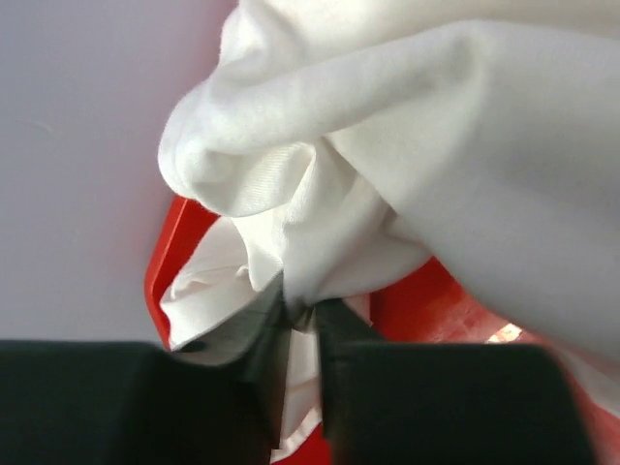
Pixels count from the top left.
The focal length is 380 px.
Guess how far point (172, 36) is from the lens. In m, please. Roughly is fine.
0.16 m
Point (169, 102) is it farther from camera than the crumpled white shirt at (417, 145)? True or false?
true
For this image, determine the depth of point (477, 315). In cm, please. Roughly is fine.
17 cm
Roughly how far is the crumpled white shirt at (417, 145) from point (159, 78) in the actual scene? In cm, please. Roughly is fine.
12 cm
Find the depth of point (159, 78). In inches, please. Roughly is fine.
6 in
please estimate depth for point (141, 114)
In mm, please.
172 mm
